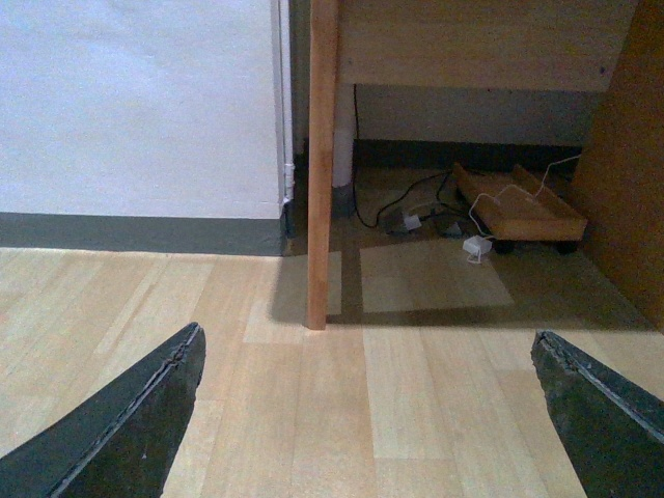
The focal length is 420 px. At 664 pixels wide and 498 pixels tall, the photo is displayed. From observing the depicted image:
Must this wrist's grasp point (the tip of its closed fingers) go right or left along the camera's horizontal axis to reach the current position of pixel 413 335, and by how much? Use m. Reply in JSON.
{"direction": "right", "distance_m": 0.161}

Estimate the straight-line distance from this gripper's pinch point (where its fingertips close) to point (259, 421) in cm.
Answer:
64.0

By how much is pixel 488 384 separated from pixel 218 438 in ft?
1.561

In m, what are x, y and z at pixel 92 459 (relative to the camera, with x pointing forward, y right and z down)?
(0.062, -0.036, 0.031)

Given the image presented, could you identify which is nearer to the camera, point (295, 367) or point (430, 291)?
point (295, 367)

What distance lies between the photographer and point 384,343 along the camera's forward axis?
0.835 m

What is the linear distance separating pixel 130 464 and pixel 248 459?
61.7cm

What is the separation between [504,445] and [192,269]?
791 mm

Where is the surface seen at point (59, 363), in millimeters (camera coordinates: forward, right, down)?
(775, -513, 205)

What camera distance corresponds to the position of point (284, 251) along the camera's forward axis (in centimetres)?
112.4

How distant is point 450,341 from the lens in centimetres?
84.6

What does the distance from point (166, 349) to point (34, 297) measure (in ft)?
3.525

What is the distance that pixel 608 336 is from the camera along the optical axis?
2.861 ft

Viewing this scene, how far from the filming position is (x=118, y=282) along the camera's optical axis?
3.264ft

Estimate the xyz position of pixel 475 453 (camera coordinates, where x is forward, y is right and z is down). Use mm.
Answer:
(628, 220, 304)

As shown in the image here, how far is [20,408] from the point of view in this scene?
0.686 meters

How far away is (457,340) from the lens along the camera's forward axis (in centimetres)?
84.9

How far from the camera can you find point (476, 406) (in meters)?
0.706

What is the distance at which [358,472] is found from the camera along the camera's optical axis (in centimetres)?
60.3

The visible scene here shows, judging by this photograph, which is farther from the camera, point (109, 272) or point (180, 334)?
point (109, 272)

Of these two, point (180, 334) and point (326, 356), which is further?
point (326, 356)

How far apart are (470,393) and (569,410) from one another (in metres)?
0.703

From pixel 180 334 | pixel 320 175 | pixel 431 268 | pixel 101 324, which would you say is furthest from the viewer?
pixel 431 268

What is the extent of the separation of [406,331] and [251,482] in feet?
1.394

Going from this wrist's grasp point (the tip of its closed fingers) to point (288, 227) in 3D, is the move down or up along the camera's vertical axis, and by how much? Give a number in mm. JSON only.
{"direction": "up", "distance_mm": 96}

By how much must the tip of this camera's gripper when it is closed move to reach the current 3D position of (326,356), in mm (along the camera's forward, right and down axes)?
(702, -19, 175)

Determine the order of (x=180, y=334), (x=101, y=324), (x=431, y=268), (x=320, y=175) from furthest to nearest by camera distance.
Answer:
1. (x=431, y=268)
2. (x=101, y=324)
3. (x=320, y=175)
4. (x=180, y=334)
